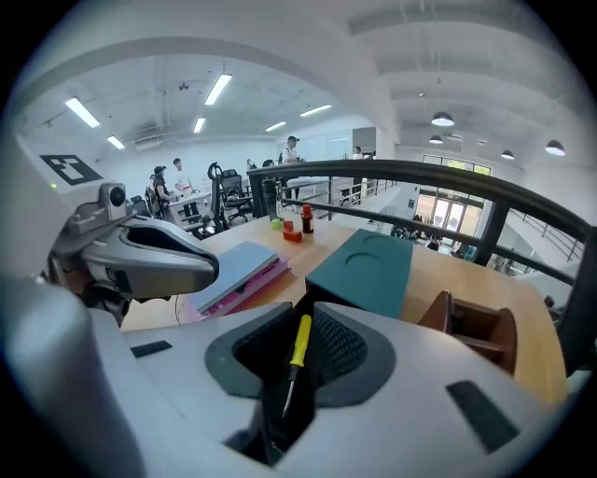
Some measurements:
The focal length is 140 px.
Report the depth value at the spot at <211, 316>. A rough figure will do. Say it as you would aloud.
Two hundred fourteen millimetres

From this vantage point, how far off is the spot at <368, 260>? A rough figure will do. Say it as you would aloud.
Two hundred sixty millimetres

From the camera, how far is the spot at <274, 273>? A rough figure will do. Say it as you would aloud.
Three hundred twenty-five millimetres

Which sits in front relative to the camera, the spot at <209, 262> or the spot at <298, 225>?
The spot at <209, 262>

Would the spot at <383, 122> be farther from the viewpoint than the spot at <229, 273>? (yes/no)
Yes

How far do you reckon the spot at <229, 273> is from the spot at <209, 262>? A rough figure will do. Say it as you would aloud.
Two hundred eighteen millimetres

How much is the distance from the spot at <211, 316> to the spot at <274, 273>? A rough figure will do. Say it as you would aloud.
One hundred sixty-five millimetres

